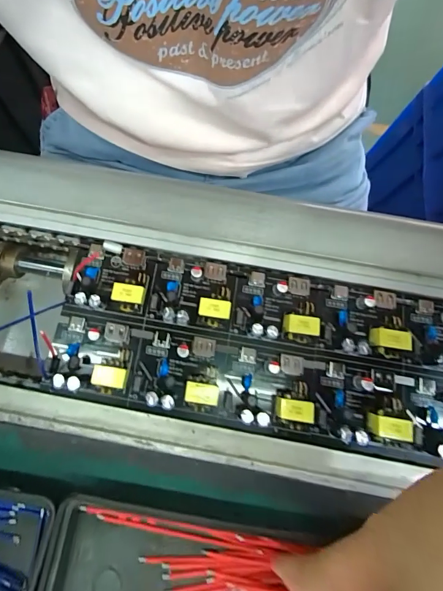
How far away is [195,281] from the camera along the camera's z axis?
231mm

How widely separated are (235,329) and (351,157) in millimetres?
277

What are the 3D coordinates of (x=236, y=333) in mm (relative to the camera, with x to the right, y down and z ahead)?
(8, 21, 227)

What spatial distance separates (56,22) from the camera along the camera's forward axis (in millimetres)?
203

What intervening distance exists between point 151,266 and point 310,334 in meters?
0.104

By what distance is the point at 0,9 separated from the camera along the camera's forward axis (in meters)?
0.191

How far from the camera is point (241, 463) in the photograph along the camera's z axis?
0.205 meters

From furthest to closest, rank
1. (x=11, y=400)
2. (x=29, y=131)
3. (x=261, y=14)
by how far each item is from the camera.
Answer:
(x=29, y=131)
(x=11, y=400)
(x=261, y=14)

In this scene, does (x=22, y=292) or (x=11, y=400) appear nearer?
(x=11, y=400)

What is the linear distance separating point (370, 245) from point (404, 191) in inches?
27.12

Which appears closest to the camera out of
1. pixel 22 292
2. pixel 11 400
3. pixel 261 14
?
pixel 261 14

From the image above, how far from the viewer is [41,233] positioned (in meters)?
0.227

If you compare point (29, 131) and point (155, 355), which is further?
point (29, 131)

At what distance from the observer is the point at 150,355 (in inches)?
8.69

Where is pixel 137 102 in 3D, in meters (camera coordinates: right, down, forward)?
(-0.064, -0.146, 0.249)

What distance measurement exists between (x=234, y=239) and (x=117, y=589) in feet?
0.587

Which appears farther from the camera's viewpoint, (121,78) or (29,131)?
(29,131)

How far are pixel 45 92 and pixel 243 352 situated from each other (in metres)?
0.370

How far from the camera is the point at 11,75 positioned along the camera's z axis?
72.1 cm

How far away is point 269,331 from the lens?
8.48 inches

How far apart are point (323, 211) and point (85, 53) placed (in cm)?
19.6

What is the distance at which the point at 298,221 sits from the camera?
0.230 metres

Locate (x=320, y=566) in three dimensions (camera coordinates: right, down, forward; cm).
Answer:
(3.7, 10.1, 16.0)
